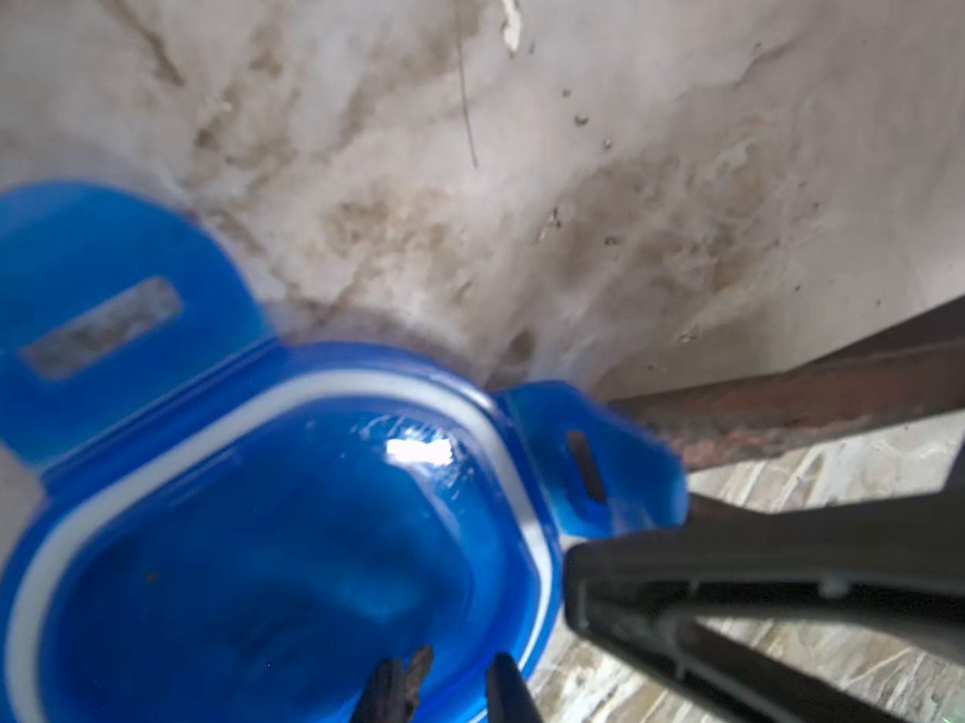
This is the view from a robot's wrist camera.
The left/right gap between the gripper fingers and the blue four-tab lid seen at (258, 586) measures 1 in to the left.
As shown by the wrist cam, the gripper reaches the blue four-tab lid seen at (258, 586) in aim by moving up.
